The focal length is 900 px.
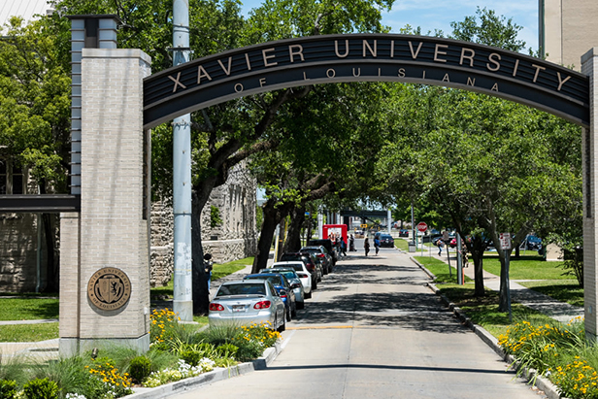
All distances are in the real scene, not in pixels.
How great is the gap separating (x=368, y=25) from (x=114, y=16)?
10.5 m

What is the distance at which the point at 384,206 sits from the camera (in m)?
43.9

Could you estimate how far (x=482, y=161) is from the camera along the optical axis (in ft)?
78.1

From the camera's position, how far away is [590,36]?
61.0 metres

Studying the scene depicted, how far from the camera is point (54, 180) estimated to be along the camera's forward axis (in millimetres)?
32824

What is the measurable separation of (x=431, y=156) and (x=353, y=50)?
8148 millimetres

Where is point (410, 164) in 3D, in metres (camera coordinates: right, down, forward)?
(3.15, -0.99, 25.44)

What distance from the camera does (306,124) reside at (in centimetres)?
2651

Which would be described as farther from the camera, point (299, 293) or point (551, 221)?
point (299, 293)

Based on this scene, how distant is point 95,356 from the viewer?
51.8 feet

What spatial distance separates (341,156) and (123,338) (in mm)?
12609

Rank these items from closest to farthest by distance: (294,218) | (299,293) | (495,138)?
1. (495,138)
2. (299,293)
3. (294,218)

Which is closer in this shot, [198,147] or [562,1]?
[198,147]

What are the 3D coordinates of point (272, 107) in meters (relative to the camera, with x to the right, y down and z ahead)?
(-0.78, -2.70, 26.35)

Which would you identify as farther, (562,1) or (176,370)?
(562,1)

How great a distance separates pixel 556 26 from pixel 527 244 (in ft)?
59.6

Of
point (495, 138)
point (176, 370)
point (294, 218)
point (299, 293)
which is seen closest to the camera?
point (176, 370)

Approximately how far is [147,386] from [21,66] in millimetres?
20461

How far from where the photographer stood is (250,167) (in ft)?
141

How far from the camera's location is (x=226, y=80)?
55.8 ft

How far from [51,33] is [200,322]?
41.8 feet

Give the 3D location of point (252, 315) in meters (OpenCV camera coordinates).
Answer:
(-1.11, 2.81, 22.09)

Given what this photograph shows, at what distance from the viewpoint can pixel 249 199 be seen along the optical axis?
72634 millimetres
